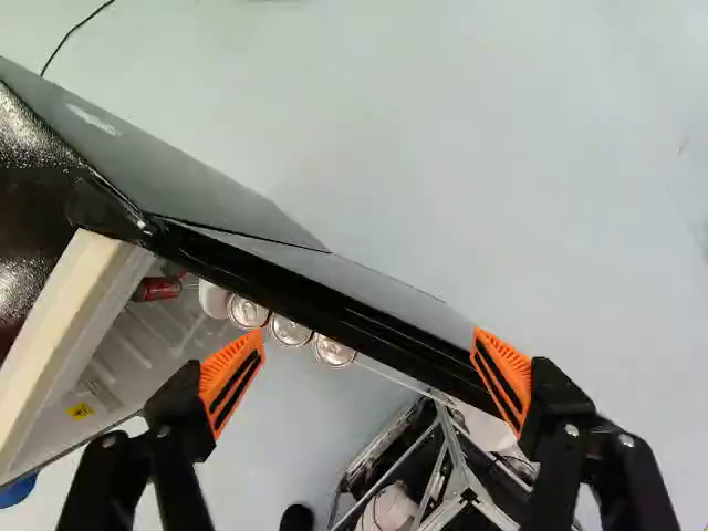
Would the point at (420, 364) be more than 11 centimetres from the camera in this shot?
yes
